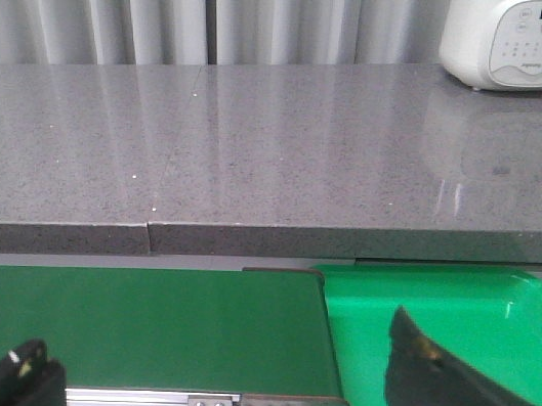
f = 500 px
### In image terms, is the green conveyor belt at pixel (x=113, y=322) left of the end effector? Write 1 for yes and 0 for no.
1

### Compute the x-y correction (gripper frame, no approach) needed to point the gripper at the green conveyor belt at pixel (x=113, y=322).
91 mm to the left; 157 mm down

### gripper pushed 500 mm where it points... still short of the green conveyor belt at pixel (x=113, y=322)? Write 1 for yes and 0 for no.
0

